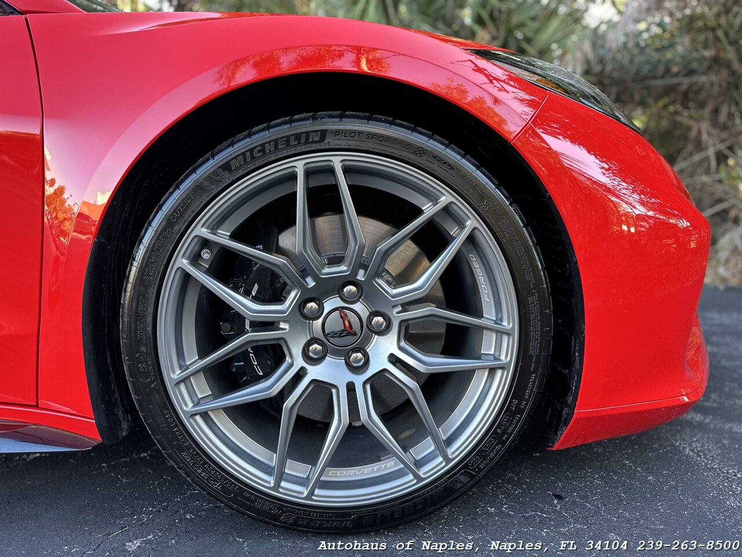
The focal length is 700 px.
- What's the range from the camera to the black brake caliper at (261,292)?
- ~115.5 cm
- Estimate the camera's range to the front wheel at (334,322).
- ~108.1 cm
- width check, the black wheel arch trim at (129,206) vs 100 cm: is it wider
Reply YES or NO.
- NO
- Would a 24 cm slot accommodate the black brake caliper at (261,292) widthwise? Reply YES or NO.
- YES
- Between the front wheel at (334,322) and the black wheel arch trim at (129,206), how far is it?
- ~36.5 cm
